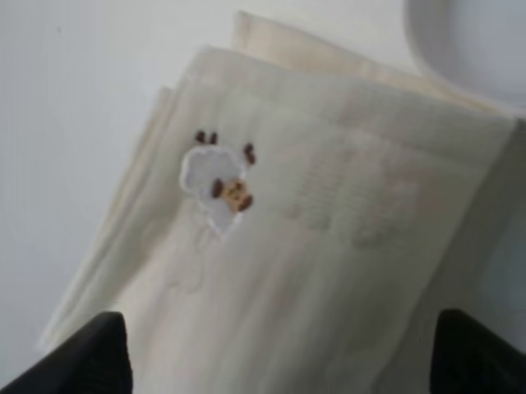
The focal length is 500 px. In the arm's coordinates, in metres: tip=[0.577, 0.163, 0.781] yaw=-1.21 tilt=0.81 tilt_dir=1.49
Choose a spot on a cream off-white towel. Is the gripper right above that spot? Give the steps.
Cream off-white towel: pixel (283, 45)
Going straight down, the gripper lands at: (373, 287)
Error right in the image ~ -0.038 m
Error up in the image ~ 0.078 m
Image right, in the arm's axes = (cos(yaw), sin(yaw)) = (cos(-1.21), sin(-1.21)) = (0.353, -0.936)
Image up, in the arm's axes = (-sin(yaw), cos(yaw)) = (0.936, 0.353)
Move = error right * image right + error up * image up = -0.038 * (0.353, -0.936) + 0.078 * (0.936, 0.353) = (0.060, 0.063) m
Goal = tip + move = (0.577, 0.163) + (0.060, 0.063) = (0.637, 0.226) m
Length of the move = sqrt(0.060**2 + 0.063**2) = 0.087 m
Lined up (within 0.02 m)? 0.087 >= 0.02, so no
